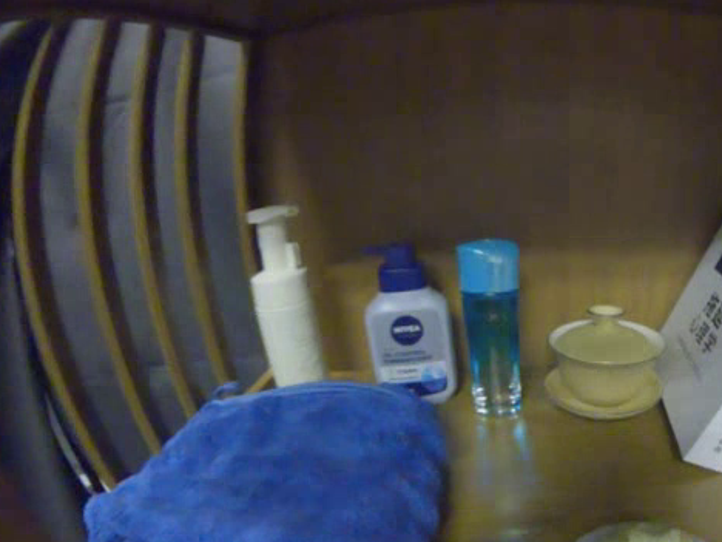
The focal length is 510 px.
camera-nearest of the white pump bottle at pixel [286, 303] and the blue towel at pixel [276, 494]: blue towel
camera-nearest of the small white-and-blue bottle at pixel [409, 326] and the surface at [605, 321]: surface at [605, 321]
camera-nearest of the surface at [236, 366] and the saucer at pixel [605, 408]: saucer at pixel [605, 408]
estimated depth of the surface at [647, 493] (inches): 8.7
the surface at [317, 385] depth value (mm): 323
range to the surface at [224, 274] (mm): 402
